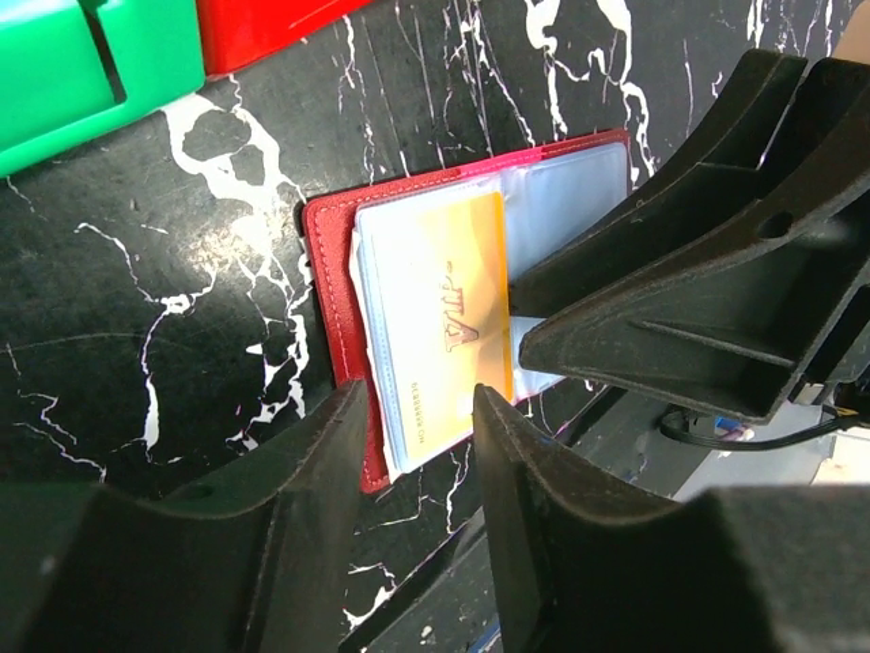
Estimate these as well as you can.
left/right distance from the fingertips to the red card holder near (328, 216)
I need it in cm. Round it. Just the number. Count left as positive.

3

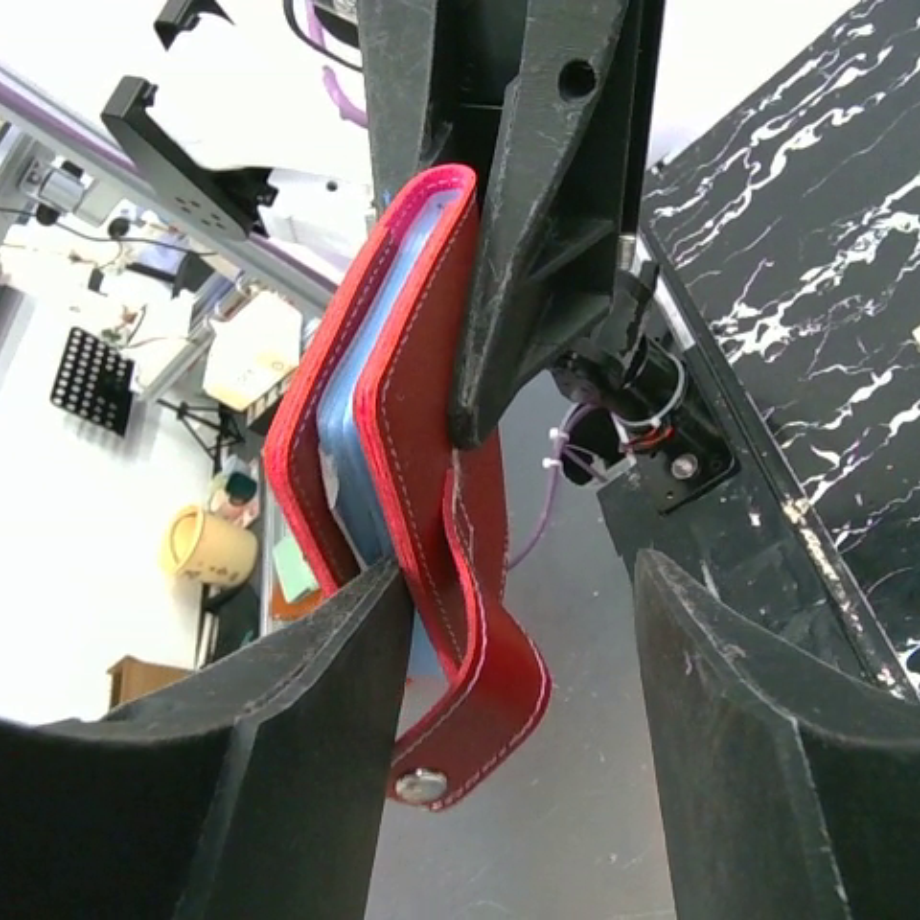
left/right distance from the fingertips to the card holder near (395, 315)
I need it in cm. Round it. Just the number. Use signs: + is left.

2

